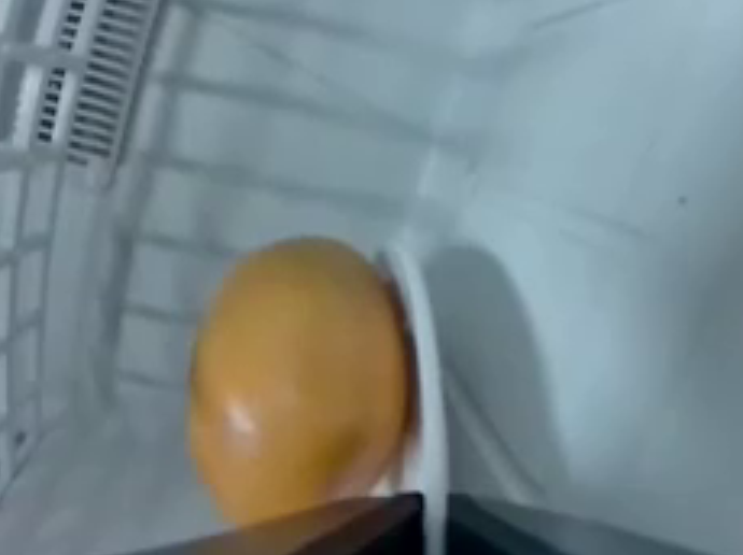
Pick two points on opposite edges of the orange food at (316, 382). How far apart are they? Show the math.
Real span ≈ 5.1 cm
Opposite edges: (188, 382), (411, 382)
Apparent span = 411 - 188 = 223 px
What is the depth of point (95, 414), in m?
0.200
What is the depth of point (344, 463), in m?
0.101
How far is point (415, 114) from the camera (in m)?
0.208
